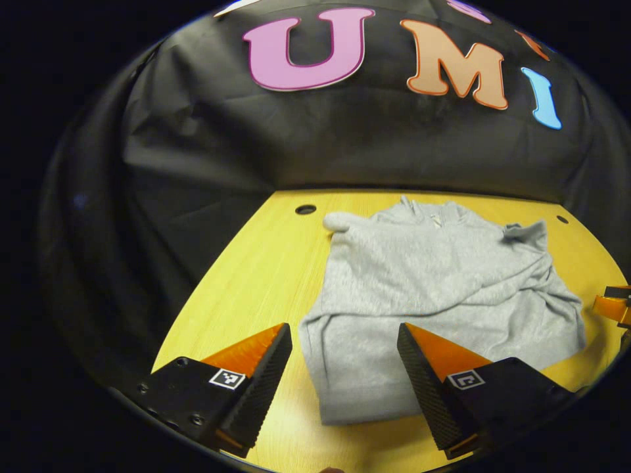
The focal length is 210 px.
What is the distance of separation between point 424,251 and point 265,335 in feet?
0.827

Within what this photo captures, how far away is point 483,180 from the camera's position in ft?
1.486

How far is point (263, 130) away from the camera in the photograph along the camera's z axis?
0.464 meters

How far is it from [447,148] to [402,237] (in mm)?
378

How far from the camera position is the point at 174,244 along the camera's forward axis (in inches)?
23.76

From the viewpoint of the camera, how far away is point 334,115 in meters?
0.422

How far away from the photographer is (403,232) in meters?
0.306

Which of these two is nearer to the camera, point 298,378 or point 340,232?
point 298,378

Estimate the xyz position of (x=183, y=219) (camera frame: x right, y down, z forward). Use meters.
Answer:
(-0.423, -0.059, 0.570)

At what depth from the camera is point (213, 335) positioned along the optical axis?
0.245m

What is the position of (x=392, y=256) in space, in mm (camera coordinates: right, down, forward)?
(101, 31, 264)

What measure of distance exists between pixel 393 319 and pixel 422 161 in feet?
1.549

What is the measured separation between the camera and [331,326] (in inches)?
9.34

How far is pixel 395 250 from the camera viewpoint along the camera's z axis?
0.898 ft

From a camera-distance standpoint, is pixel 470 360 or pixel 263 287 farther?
pixel 263 287

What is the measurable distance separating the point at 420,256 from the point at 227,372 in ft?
0.915

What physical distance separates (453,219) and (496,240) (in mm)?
118

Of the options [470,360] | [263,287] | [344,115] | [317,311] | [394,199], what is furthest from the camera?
[394,199]

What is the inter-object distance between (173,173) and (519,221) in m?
0.969

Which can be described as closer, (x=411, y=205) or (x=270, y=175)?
(x=411, y=205)

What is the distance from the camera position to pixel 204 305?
0.964ft

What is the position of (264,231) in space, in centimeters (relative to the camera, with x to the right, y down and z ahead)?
(-11.6, -1.2, 46.6)

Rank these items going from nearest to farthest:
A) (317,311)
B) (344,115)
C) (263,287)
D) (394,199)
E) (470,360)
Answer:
(470,360) → (317,311) → (263,287) → (344,115) → (394,199)
